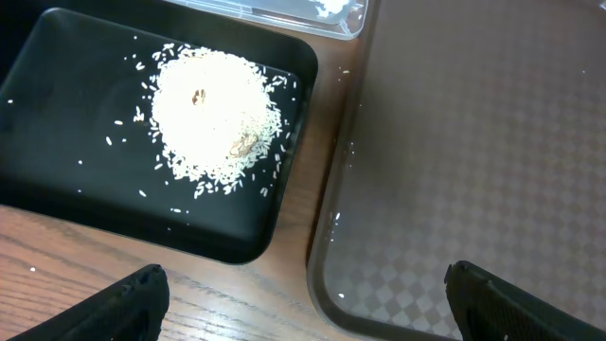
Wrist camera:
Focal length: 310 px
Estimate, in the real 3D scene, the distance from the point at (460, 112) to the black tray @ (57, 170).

36.4 cm.

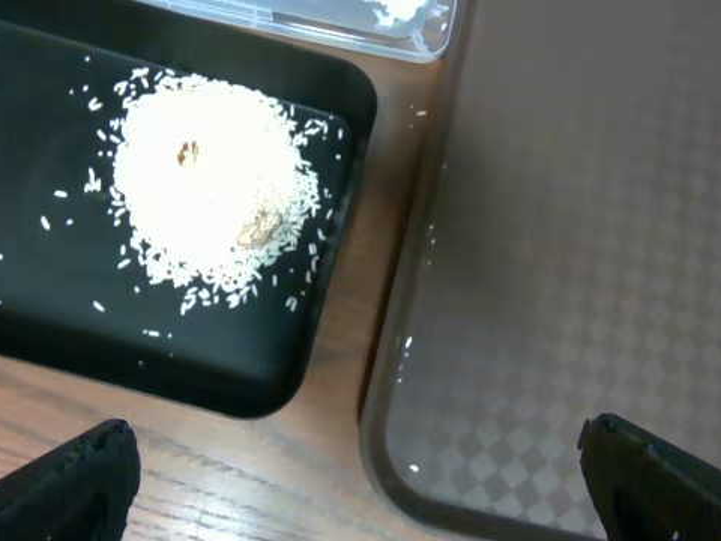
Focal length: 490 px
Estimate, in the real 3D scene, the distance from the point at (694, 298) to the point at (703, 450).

8.6 cm.

